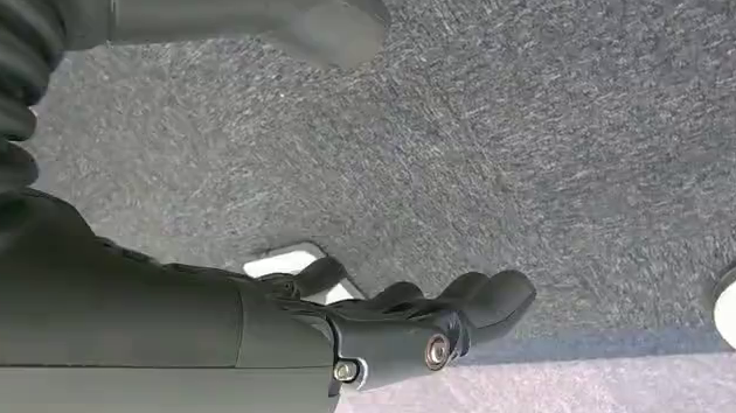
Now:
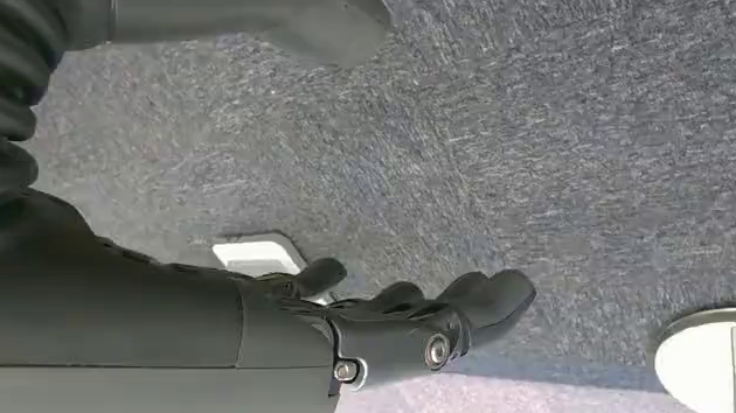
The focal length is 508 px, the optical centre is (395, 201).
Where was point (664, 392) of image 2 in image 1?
[729, 350]
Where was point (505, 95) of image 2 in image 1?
[516, 55]
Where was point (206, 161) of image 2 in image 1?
[225, 179]
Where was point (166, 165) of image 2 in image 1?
[188, 189]
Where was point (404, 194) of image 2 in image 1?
[427, 179]
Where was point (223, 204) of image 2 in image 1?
[248, 221]
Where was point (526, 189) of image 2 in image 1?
[552, 153]
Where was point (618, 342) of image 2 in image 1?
[672, 303]
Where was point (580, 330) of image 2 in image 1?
[629, 296]
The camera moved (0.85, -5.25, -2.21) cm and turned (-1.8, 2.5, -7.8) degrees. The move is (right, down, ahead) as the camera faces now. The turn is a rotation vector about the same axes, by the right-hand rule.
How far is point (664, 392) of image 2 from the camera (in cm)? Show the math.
In image 1: (729, 350)
Lens distortion: small
With the camera's turn undone = (729, 350) rotated by (1.8, -2.5, 7.8) degrees = (674, 370)
Parallax in y = 370 - 392 = -22 px
Pixels from centre = 370 - 201 = 169 px
Depth = (focal length * move down - pixels from centre * move ahead) / parallax = (508 * (-5.25) - 169 * (-2.21)) / (-22) = (-2667 - (-373.49)) / (-22) = -2293.51 / (-22) = 104.3 cm
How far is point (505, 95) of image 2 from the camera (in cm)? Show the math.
In image 1: (516, 55)
Lens distortion: small
With the camera's turn undone = (516, 55) rotated by (1.8, -2.5, 7.8) degrees = (514, 56)
Parallax in y = 56 - 95 = -39 px
Pixels from centre = 56 - 201 = -145 px
Depth = (focal length * move down - pixels from centre * move ahead) / parallax = (508 * (-5.25) - (-145) * (-2.21)) / (-39) = (-2667 - 320.45) / (-39) = -2987.45 / (-39) = 76.6 cm
